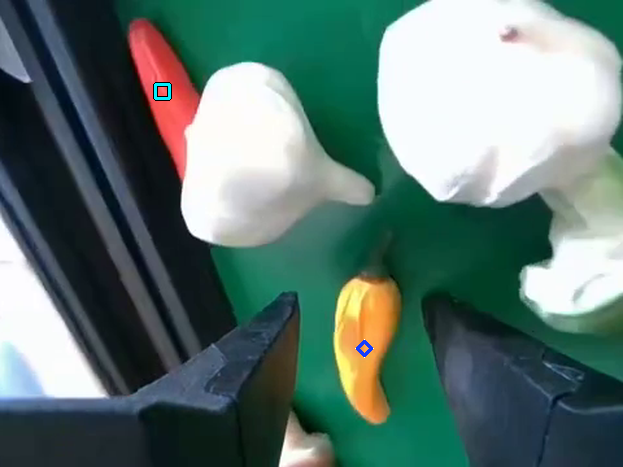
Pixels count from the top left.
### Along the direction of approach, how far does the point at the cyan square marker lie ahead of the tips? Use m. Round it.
About 0.01 meters, forward only.

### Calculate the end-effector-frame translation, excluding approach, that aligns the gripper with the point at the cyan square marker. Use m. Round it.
Jog 0.05 meters to the left and 0.05 meters up.

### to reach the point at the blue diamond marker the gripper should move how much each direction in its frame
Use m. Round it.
0.00 meters to the left, 0.01 meters down and 0.00 meters back, relative to the hand.

